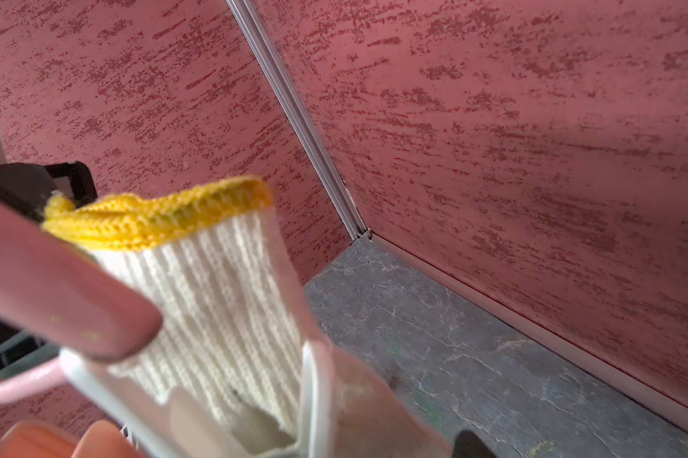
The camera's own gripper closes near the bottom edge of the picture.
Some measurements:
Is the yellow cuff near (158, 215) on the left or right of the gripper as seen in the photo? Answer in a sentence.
Aligning the TCP with the yellow cuff near (158, 215) requires a shift to the left.

